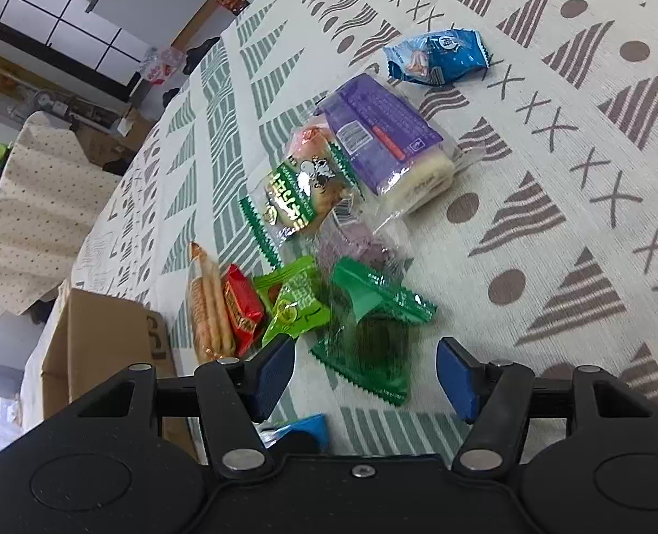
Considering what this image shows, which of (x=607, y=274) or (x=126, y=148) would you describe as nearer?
(x=607, y=274)

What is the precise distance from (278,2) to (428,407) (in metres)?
0.456

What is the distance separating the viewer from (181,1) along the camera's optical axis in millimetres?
2021

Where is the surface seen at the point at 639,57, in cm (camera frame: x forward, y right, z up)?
(12.3, 13.9, 9.4)

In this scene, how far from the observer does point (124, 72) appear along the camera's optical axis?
2.711m

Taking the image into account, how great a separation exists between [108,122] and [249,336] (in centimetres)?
329.9

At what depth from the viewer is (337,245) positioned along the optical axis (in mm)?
202

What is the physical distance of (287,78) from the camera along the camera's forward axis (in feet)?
1.075

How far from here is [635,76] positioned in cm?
12.4

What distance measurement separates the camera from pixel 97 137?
1.885 meters

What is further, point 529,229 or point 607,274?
point 529,229

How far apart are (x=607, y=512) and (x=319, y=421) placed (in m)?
0.171

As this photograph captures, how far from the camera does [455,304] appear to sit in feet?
0.549

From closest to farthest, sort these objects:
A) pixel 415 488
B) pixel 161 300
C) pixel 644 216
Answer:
pixel 415 488, pixel 644 216, pixel 161 300

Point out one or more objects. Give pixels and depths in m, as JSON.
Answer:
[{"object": "blue packet", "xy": [436, 57], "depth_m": 0.193}, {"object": "dark green packet", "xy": [373, 328], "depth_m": 0.166}, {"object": "light green packet", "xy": [293, 300], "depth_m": 0.204}, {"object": "purple-wrapped cake", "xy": [384, 138], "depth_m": 0.189}, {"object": "box", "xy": [103, 349], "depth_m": 0.273}]

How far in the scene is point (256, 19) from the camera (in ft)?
1.409

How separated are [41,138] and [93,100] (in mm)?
2455

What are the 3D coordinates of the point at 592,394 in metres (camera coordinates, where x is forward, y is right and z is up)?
(0.070, 0.056, -0.028)
